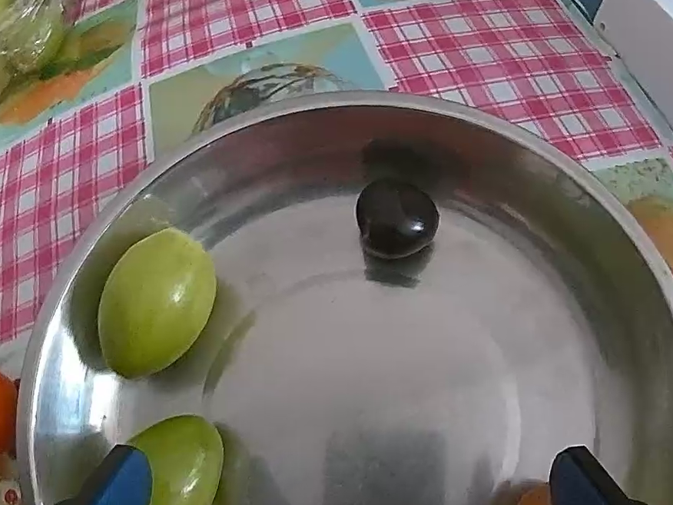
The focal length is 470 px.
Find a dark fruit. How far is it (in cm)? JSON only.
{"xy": [398, 217], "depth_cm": 16.1}
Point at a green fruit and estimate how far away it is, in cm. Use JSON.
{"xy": [159, 290], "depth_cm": 14.6}
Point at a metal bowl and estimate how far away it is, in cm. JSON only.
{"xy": [386, 405], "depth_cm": 16.4}
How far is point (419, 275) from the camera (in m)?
0.177
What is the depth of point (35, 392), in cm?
14.1
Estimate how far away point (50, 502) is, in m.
0.131
